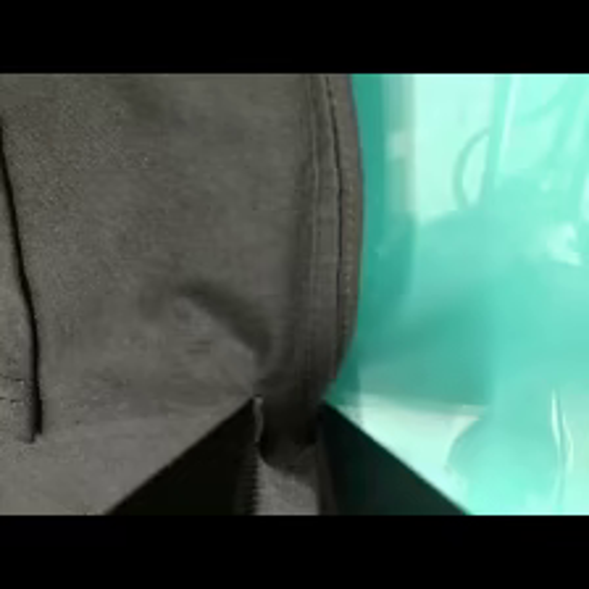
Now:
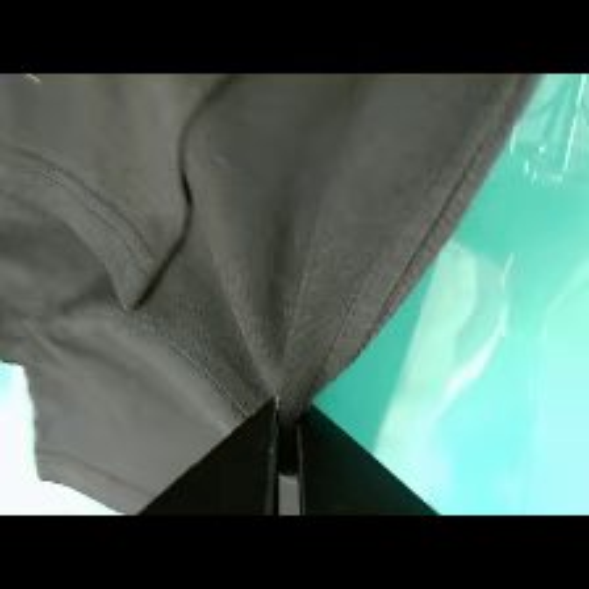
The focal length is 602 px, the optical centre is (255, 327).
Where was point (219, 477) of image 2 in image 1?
on the gripper
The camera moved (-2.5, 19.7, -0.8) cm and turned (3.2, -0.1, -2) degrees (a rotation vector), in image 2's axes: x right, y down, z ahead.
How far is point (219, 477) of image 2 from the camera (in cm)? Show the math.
Match in image 1: it moves with the camera, so can't triangulate
Estimated depth ≈ 11.6 cm
